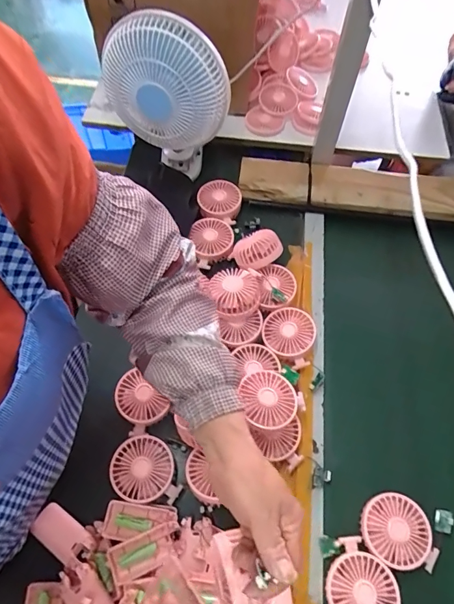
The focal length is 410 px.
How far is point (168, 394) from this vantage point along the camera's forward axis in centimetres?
37.5

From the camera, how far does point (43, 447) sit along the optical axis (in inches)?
16.40

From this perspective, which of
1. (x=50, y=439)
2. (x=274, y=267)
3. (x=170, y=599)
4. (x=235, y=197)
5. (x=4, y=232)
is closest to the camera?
(x=4, y=232)

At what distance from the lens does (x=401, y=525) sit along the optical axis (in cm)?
54.6

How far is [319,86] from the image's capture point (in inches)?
39.55

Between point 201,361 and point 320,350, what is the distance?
37.6 centimetres

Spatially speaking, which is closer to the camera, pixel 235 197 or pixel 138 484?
pixel 138 484

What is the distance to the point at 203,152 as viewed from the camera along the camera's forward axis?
0.92m

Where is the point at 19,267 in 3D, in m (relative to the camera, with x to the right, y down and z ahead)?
(-0.128, -0.021, 0.251)

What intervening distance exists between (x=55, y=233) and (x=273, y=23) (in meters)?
0.93

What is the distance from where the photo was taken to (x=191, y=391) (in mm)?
369

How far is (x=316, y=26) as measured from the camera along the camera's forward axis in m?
1.13

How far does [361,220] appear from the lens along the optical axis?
33.49 inches

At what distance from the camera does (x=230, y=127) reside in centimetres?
93.4

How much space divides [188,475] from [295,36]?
40.88 inches

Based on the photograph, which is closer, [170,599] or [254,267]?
[170,599]

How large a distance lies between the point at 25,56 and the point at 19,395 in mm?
207

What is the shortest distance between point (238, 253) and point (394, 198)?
35.2cm

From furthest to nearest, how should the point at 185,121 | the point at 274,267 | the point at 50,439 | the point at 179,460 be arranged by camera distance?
the point at 274,267 → the point at 185,121 → the point at 179,460 → the point at 50,439

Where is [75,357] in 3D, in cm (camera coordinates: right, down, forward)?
(-14.2, 5.2, 38.1)

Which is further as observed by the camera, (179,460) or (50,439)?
(179,460)

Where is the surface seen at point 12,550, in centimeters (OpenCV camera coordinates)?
(-26.6, 30.8, 50.3)

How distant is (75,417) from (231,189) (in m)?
0.56
